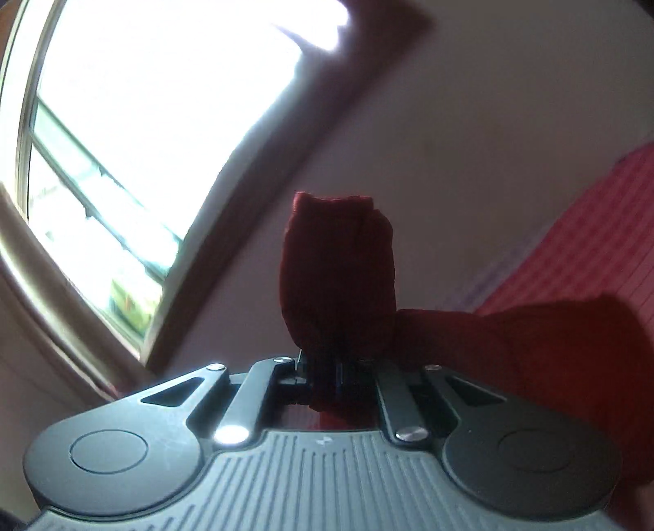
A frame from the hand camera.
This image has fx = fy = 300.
> I'd like the distance from the camera to point (x=585, y=203).
~10.7 in
> i need the depth for point (x=267, y=317)
~24.6 in
> What depth does the camera see point (x=313, y=491) at?
~1.6 in
> How much is the distance from point (x=425, y=181) to point (x=547, y=255)?
~7.8 in
> Which is closest to the camera between point (x=350, y=142) and point (x=547, y=255)?
Point (x=547, y=255)
> Compute the depth of point (x=425, y=181) in camera coordinates.
~16.1 in
> Find the distance between point (x=430, y=296) and the camera.
~19.1 in
